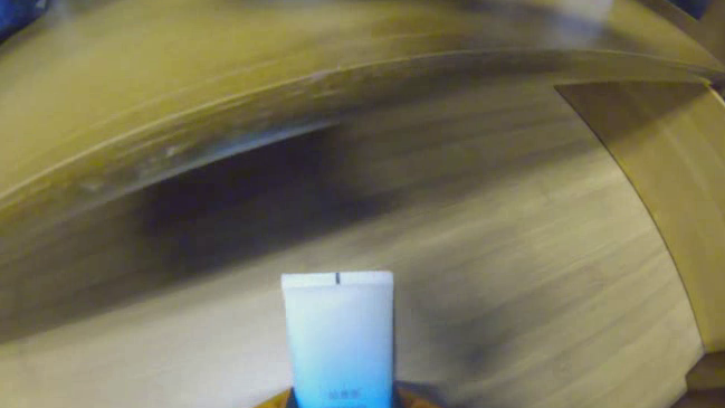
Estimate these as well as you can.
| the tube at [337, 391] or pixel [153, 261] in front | The tube at [337, 391]. |
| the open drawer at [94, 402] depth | 12.8 cm. |
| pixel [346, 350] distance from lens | 11.6 cm. |
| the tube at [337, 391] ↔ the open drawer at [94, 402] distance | 14.4 cm. |
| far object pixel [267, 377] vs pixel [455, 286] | Pixel [455, 286]. |
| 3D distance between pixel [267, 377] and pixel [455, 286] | 10.2 cm. |
